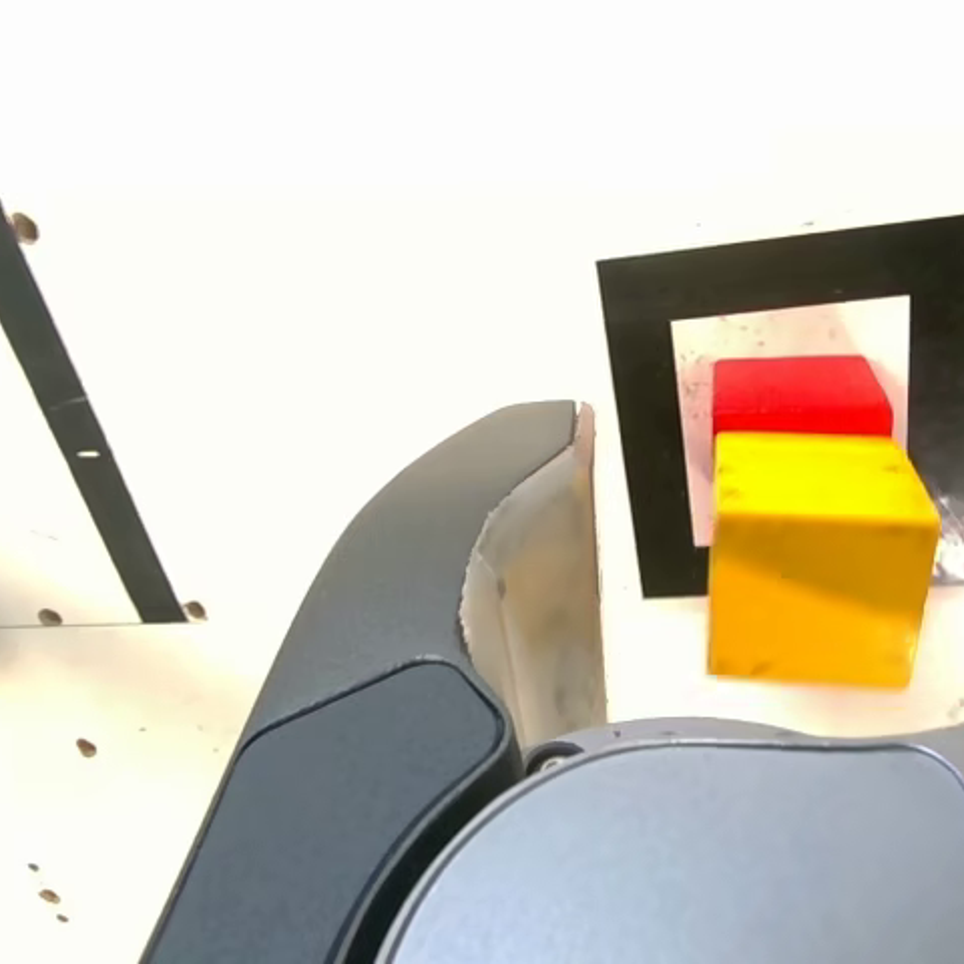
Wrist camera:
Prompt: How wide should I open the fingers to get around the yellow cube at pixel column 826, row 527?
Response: It's about 4.0 cm across.

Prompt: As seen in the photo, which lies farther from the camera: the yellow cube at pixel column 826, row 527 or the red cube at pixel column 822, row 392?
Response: The red cube is the more distant one.

